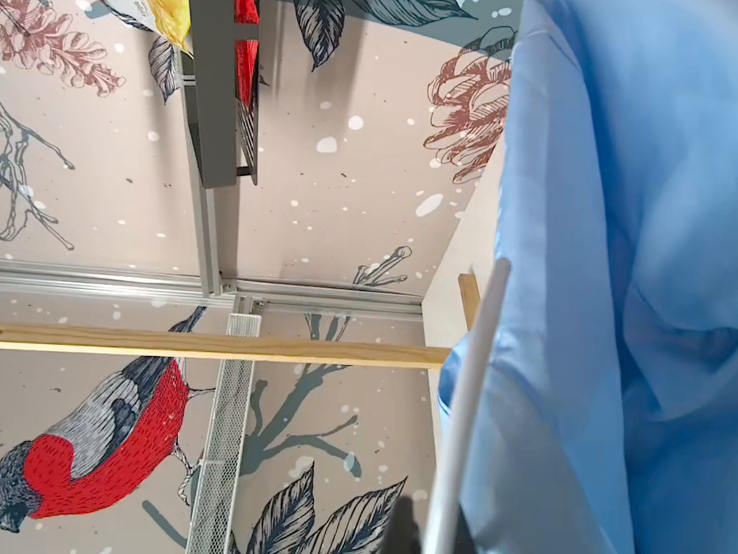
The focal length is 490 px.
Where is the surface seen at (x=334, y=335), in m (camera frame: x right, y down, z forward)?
(-0.063, 0.107, 1.012)

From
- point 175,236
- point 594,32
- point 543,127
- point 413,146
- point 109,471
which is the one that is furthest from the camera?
point 175,236

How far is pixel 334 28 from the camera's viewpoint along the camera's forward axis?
0.620 metres

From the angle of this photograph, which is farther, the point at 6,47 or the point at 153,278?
the point at 153,278

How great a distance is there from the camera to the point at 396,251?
954 millimetres

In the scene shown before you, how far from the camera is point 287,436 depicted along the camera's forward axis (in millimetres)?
896

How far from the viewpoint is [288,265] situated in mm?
982

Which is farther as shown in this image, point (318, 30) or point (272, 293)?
point (272, 293)

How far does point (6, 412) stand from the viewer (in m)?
0.846

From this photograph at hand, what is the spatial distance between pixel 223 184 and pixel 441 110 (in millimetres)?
328

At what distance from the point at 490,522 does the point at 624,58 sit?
0.521ft

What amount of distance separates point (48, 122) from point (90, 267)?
0.986 ft

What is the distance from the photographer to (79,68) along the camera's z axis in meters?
0.664

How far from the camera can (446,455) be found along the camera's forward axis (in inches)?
3.46

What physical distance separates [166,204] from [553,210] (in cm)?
81.1

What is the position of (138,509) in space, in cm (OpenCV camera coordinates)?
(-34.0, 32.4, 80.7)

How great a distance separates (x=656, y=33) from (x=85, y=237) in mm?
943

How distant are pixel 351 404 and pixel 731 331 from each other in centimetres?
83.2

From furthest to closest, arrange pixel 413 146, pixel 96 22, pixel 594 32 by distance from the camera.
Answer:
pixel 413 146 > pixel 96 22 > pixel 594 32

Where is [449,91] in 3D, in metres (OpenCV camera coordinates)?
(0.118, -0.250, 0.680)

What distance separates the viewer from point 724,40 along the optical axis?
147mm

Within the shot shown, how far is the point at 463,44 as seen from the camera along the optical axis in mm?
624

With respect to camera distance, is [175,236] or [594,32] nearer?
[594,32]
